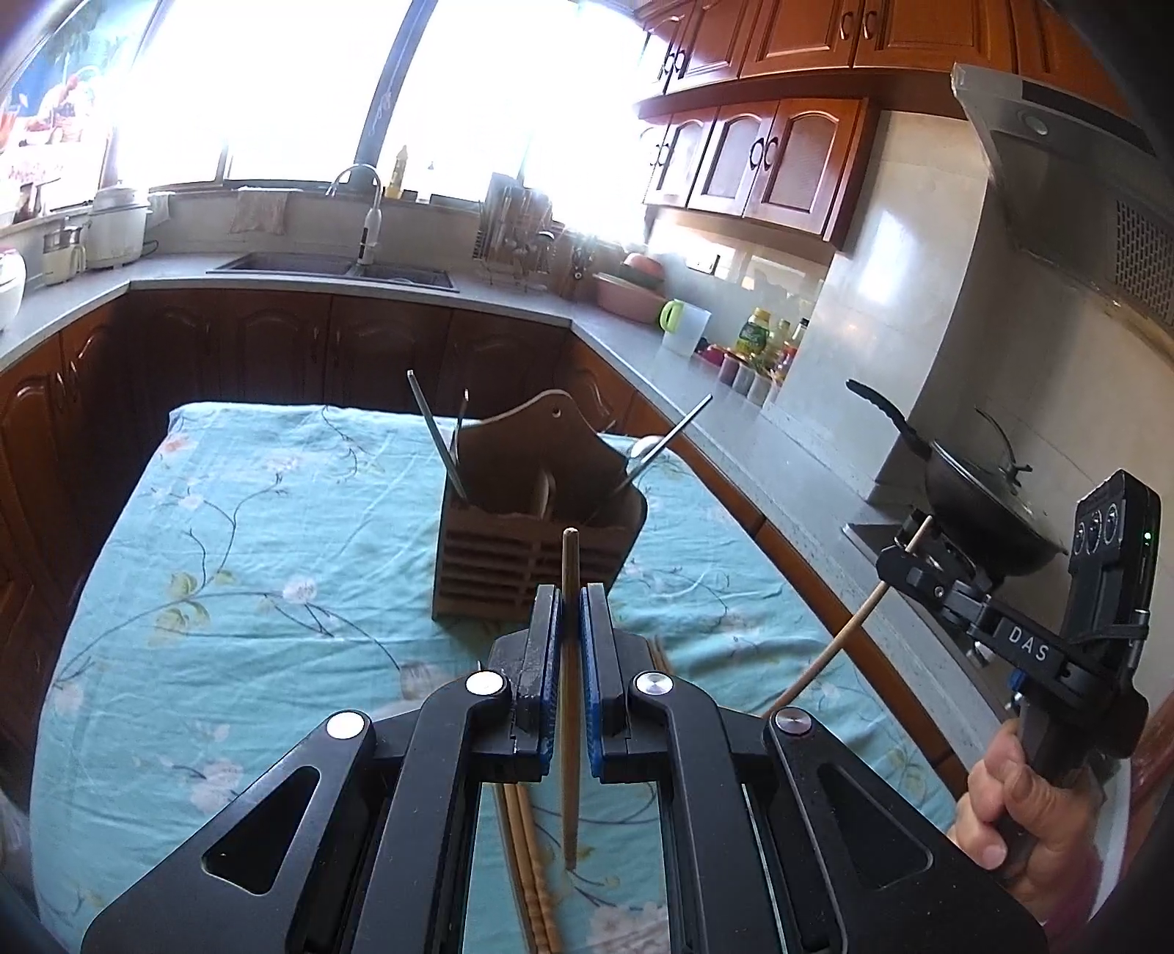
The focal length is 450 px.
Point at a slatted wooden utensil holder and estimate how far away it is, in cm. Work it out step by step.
Pixel: (536, 468)
Endpoints: (443, 500), (646, 514)
Size in the image = √((646 − 443)² + (514 − 500)²) = 203 px
Physical size ≈ 14.5 cm
Distance from the camera = focal length × physical size / size in the image = 450 × 14.5 / 203 = 32.1 cm
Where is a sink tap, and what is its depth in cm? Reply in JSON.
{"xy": [373, 220], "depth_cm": 128.2}
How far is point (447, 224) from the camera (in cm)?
147.1
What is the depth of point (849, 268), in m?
0.780
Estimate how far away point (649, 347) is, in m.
1.292
